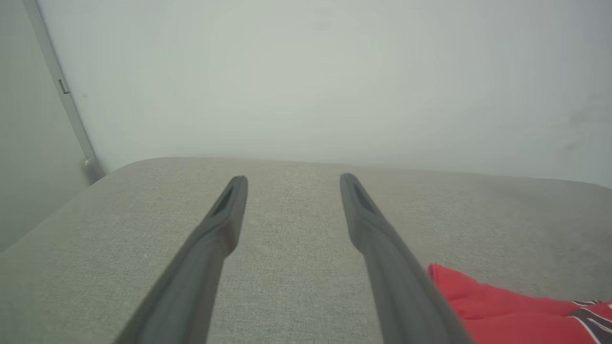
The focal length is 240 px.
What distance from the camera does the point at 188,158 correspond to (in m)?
0.51

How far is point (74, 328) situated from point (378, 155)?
0.67 meters

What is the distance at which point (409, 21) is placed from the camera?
0.52 m

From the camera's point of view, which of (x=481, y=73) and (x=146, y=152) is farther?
(x=146, y=152)

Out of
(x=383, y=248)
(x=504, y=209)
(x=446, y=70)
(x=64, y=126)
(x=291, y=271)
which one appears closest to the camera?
(x=383, y=248)

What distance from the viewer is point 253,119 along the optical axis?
651 mm

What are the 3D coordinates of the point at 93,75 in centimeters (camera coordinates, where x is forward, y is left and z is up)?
(61.7, 56.6, 23.7)

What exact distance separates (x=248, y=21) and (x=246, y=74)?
0.12 metres

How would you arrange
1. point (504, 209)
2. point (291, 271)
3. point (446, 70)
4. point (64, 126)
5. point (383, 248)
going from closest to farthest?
point (383, 248) → point (291, 271) → point (504, 209) → point (446, 70) → point (64, 126)

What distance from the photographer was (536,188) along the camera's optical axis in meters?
0.44

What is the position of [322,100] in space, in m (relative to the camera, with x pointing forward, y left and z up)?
(0.616, -0.050, 0.166)

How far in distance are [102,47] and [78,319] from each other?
65.8cm

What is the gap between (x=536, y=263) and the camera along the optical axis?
27.0 centimetres

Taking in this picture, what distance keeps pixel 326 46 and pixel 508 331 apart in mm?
571

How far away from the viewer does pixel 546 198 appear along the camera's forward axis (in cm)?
40.4

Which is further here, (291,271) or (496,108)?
(496,108)

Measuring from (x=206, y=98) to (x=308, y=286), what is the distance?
22.02 inches

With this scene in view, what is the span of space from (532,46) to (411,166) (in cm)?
40.1

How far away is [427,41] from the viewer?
54.2cm

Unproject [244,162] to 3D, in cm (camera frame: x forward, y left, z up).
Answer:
(48.7, 12.3, 0.2)

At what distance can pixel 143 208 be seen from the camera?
341 mm

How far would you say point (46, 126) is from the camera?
599 millimetres

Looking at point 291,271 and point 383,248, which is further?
point 291,271
